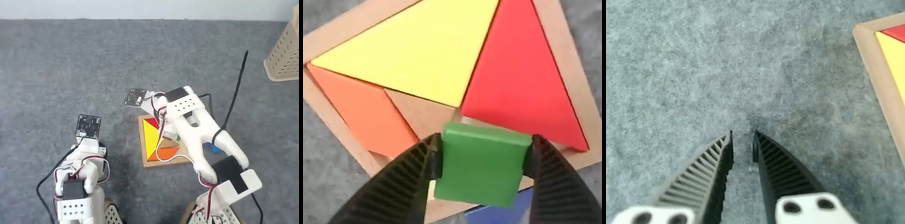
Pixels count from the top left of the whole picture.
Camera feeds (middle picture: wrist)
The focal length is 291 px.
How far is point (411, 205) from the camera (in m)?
0.088
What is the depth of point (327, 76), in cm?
13.3
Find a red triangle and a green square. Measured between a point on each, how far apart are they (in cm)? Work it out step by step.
Red triangle: pixel (519, 77), depth ≈ 13.7 cm
Green square: pixel (483, 168), depth ≈ 12.5 cm
Difference in the image plane ≈ 4.3 cm
Depth difference = 13.7 − 12.5 = 1.2 cm
Total distance = √(difference in the image plane² + depth difference²) = √(4.3² + 1.2²) = 4.5 cm
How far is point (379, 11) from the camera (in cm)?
12.1
